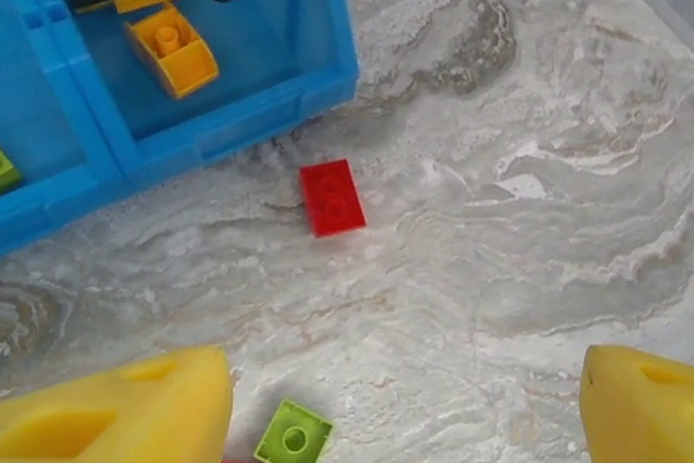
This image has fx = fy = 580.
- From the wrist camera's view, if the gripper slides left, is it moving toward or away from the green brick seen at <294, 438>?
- toward
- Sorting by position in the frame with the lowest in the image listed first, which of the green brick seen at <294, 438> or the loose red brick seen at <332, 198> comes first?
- the green brick
